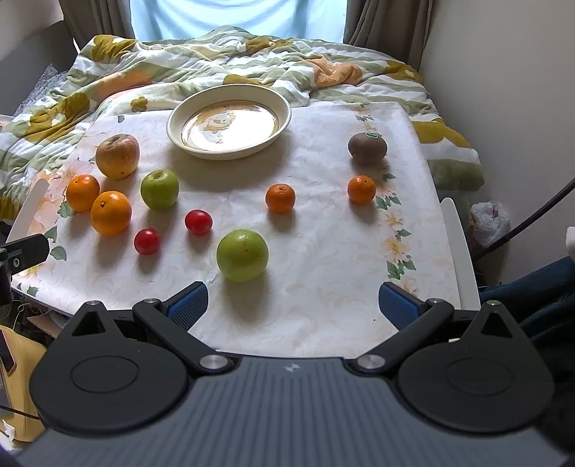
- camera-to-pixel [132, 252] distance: 29 centimetres
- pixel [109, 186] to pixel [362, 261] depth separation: 4 centimetres
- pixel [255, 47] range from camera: 103 centimetres
